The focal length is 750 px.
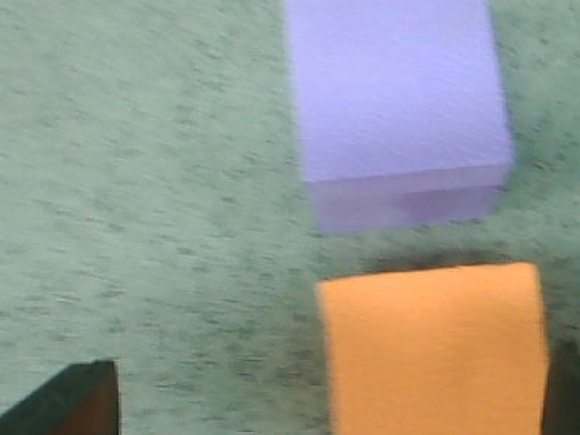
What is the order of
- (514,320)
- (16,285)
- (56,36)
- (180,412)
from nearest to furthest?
(514,320), (180,412), (16,285), (56,36)

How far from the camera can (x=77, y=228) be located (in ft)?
0.93

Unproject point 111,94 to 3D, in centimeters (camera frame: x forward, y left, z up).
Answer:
(29.7, 6.9, 4.8)

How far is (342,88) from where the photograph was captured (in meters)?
0.22

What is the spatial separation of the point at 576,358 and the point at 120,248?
20.2 centimetres

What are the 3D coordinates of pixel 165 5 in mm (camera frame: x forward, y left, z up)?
(305, 49, 84)

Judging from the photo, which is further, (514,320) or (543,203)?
(543,203)

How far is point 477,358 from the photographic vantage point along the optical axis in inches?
7.65

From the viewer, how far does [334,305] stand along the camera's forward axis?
0.667ft

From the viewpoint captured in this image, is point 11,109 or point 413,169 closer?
point 413,169

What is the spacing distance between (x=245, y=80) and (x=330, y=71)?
7.4cm

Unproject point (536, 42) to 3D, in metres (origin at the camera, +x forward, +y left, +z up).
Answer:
(0.282, -0.092, 0.066)

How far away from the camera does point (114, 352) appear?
10.61 inches

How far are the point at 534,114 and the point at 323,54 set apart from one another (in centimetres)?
9.4

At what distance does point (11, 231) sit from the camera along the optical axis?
287 millimetres

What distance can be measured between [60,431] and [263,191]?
0.19 meters

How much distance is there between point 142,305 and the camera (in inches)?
10.75

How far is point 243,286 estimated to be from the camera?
10.64 inches

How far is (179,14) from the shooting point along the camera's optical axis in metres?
0.30

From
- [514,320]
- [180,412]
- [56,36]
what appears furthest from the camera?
[56,36]

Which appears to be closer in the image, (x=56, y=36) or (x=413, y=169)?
(x=413, y=169)

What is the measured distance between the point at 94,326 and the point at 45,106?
0.293 feet

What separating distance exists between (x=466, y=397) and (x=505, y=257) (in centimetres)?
8.3
